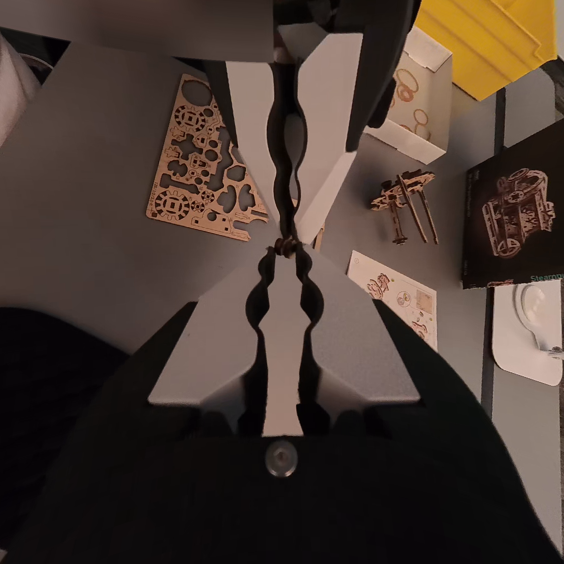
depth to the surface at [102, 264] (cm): 23.2
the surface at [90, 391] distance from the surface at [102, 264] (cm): 10.0
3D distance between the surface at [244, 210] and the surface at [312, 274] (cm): 19.7
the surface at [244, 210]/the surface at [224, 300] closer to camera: surface at [224, 300]
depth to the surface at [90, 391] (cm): 20.3
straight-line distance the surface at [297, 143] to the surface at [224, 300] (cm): 11.9
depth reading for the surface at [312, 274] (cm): 10.7
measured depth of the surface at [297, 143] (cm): 16.4
